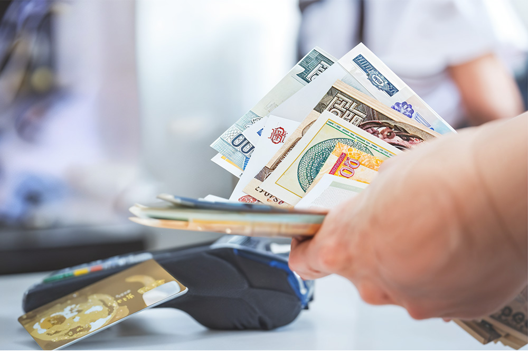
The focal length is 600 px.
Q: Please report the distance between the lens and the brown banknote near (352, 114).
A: It's 36.1 cm away.
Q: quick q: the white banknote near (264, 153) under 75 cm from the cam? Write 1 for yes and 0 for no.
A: 1
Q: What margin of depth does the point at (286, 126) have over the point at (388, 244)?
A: The point at (286, 126) is farther by 12.0 cm.
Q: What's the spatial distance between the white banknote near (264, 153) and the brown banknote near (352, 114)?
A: Close to 5.8 cm.
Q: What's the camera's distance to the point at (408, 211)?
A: Approximately 23.9 cm.
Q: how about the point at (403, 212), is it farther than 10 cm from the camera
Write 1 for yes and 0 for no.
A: 1
